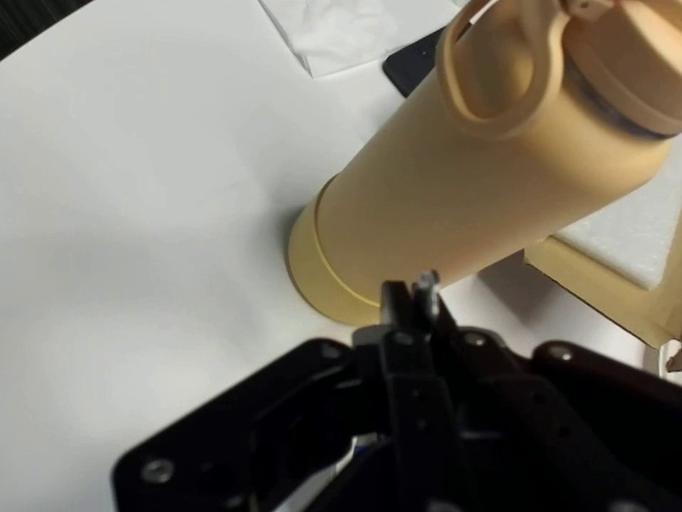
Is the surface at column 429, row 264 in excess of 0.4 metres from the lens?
no
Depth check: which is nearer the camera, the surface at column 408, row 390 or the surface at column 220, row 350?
the surface at column 408, row 390
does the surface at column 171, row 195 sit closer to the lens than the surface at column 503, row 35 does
no
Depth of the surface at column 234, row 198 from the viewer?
0.337 metres
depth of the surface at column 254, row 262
0.327 metres
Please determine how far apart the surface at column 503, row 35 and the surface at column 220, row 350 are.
0.214 metres
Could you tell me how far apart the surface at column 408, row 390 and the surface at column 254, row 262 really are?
0.237 metres
